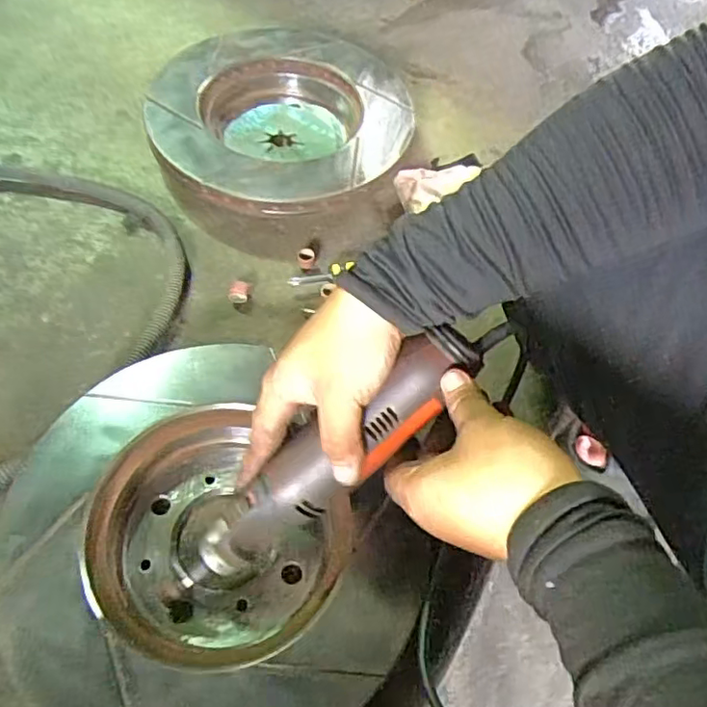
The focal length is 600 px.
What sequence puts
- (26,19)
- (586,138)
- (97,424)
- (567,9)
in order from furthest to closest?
(567,9) > (26,19) > (97,424) > (586,138)

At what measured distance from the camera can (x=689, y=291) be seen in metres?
0.331

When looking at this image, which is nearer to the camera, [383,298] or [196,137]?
[383,298]

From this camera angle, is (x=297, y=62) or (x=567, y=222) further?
(x=297, y=62)

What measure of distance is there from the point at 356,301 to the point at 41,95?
511mm

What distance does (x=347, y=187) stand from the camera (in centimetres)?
53.2

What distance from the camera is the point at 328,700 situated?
0.324m

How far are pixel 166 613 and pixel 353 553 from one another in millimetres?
124

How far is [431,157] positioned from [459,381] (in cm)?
37.0

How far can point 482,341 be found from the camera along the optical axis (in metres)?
0.364

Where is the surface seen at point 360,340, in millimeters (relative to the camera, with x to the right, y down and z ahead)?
(4, -7, 318)

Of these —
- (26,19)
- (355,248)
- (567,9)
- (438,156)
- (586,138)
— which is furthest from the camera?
(567,9)

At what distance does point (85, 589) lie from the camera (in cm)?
34.0

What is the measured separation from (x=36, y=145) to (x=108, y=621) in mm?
471

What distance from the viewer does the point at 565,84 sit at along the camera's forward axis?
719 millimetres

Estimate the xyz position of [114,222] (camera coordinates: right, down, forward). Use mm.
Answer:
(-218, -120, 545)

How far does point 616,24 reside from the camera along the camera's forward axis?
31.89 inches

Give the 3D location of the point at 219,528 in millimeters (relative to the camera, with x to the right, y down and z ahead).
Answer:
(-78, 102, 347)

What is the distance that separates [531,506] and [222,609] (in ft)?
0.745

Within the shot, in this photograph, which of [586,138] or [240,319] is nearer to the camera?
[586,138]

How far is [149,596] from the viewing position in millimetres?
379

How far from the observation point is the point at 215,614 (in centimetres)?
37.5

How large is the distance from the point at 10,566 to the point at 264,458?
0.158m
